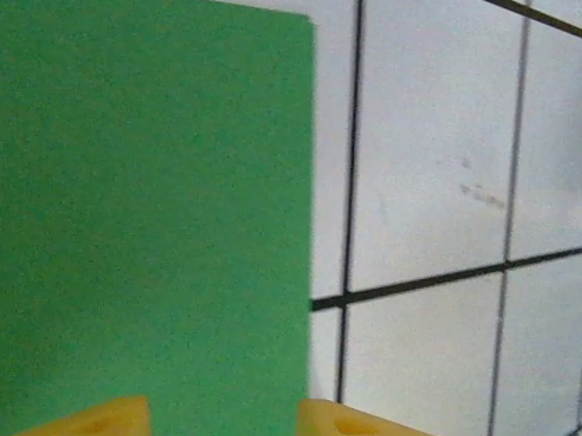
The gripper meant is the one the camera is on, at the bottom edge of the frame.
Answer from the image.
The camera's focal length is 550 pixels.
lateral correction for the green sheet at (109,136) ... Left.
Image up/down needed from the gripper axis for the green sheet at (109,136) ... Up.
